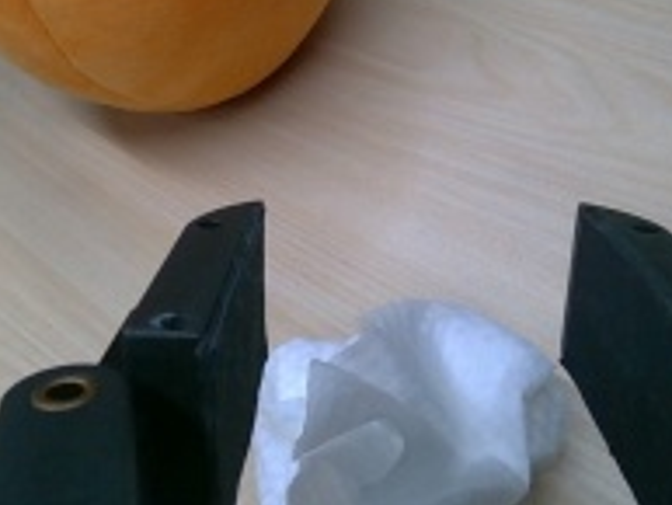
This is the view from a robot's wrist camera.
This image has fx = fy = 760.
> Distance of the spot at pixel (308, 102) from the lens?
approximately 252 millimetres
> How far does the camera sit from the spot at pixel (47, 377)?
approximately 72 millimetres
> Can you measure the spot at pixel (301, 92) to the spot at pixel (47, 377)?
approximately 197 millimetres
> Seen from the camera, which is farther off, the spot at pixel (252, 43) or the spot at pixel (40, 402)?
the spot at pixel (252, 43)
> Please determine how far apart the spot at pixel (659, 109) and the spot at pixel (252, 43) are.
approximately 121 millimetres
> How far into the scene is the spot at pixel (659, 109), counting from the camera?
approximately 213 millimetres
